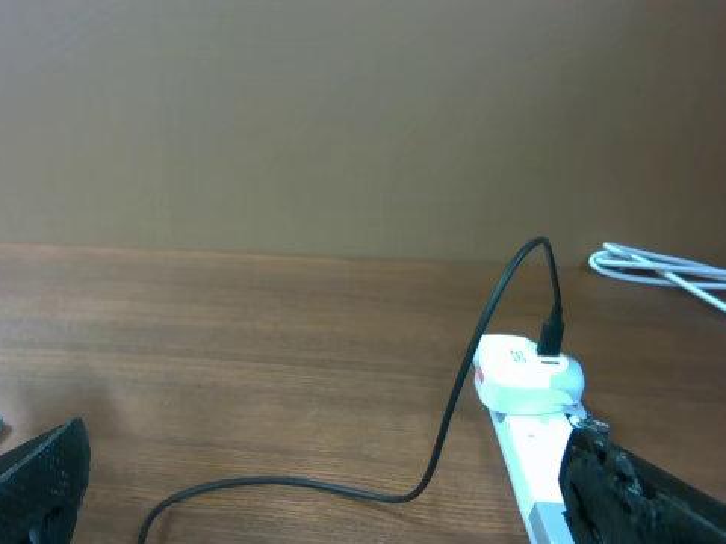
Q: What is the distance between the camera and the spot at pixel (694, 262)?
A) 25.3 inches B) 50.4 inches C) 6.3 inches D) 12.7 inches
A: A
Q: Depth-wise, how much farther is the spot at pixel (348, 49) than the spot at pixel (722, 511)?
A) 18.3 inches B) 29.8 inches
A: A
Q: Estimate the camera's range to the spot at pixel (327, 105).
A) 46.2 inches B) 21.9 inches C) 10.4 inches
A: B
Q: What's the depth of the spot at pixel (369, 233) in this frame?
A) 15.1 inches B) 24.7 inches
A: B
